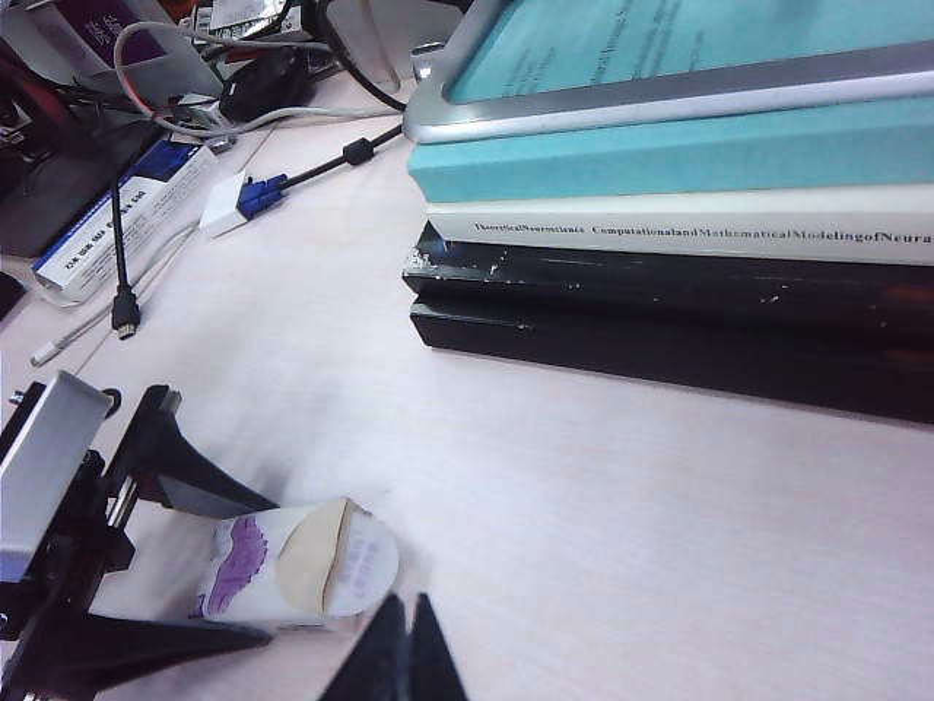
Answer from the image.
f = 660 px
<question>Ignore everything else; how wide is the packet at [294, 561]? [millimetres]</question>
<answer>About 51 millimetres</answer>
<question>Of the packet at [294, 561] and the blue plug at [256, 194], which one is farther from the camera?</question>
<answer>The blue plug</answer>
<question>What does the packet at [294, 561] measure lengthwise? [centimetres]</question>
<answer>About 9.0 centimetres</answer>
